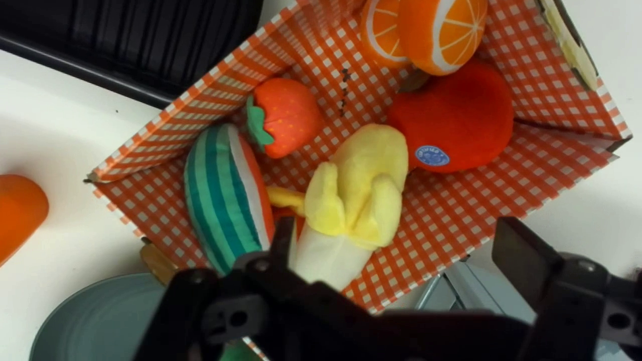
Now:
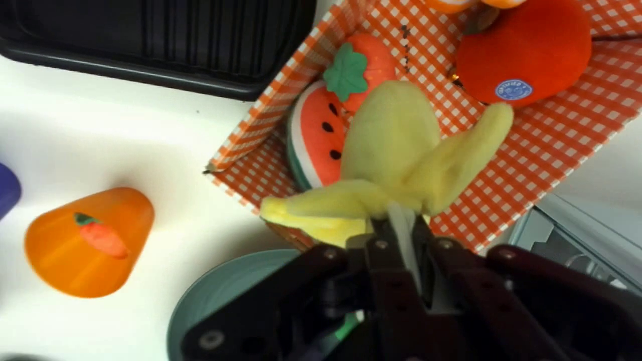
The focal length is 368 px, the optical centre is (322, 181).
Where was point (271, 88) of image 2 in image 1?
[173, 105]
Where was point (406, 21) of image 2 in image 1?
[348, 65]
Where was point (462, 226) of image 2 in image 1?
[364, 284]
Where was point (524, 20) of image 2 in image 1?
[450, 91]
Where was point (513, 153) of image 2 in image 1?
[427, 218]
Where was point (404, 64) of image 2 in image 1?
[340, 107]
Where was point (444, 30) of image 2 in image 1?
[383, 82]
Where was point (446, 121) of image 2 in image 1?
hidden
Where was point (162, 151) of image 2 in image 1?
[70, 145]
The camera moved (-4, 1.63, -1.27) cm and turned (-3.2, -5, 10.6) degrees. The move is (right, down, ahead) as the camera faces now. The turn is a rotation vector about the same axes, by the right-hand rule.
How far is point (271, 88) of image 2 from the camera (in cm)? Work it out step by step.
Same point in image 1: (173, 105)
Lens distortion: small
Corrected for the turn = (173, 105) rotated by (3.2, 5, -10.6) degrees = (195, 112)
Parallax in x = 195 - 271 = -76 px
Pixels from centre = 195 - 322 = -127 px
Depth = (focal length * move right - pixels from centre * move ahead) / parallax = (368 * (-4) - (-127) * (-1.27)) / (-76) = (-1472 - 161.29) / (-76) = -1633.29 / (-76) = 21.5 cm
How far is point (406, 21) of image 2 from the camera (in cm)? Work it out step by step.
Same point in image 1: (348, 65)
Lens distortion: small
Corrected for the turn = (348, 65) rotated by (3.2, 5, -10.6) degrees = (357, 35)
Parallax in x = 357 - 406 = -49 px
Pixels from centre = 357 - 322 = 35 px
Depth = (focal length * move right - pixels from centre * move ahead) / parallax = (368 * (-4) - 35 * (-1.27)) / (-49) = (-1472 - (-44.45)) / (-49) = -1427.55 / (-49) = 29.1 cm
